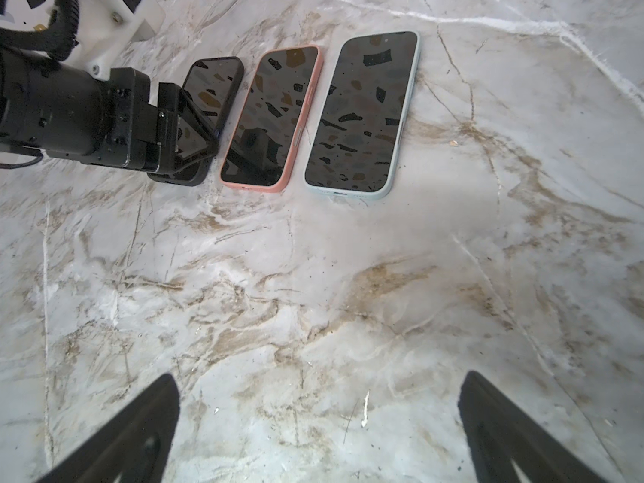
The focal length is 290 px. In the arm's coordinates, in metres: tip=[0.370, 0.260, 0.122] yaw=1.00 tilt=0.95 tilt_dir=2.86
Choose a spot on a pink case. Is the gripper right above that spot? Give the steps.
Pink case: at (281, 183)
Spot straight below the gripper: (377, 376)
Offset right in the image ≈ -0.069 m
Offset up in the image ≈ 0.140 m
Image right, in the arm's axes = (cos(yaw), sin(yaw)) = (cos(1.00), sin(1.00)) = (0.540, 0.841)
Image up, in the arm's axes = (-sin(yaw), cos(yaw)) = (-0.841, 0.540)
Move = offset right × image right + offset up × image up = -0.069 × (0.540, 0.841) + 0.140 × (-0.841, 0.540) = (-0.155, 0.018) m
New position = tip + move = (0.370, 0.260) + (-0.155, 0.018) = (0.215, 0.278) m
Length of the move = √((-0.155)² + 0.018²) = 0.156 m
Lined up (within 0.02 m)? 0.156 ≥ 0.02, so no
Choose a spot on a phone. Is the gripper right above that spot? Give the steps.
Phone: at (353, 158)
Spot straight below the gripper: (377, 376)
Offset right in the image ≈ -0.003 m
Offset up in the image ≈ 0.145 m
Image right, in the arm's axes = (cos(yaw), sin(yaw)) = (cos(1.00), sin(1.00)) = (0.540, 0.841)
Image up, in the arm's axes = (-sin(yaw), cos(yaw)) = (-0.841, 0.540)
Move = offset right × image right + offset up × image up = -0.003 × (0.540, 0.841) + 0.145 × (-0.841, 0.540) = (-0.124, 0.076) m
New position = tip + move = (0.370, 0.260) + (-0.124, 0.076) = (0.246, 0.336) m
Length of the move = √((-0.124)² + 0.076²) = 0.145 m
Lined up (within 0.02 m)? 0.145 ≥ 0.02, so no
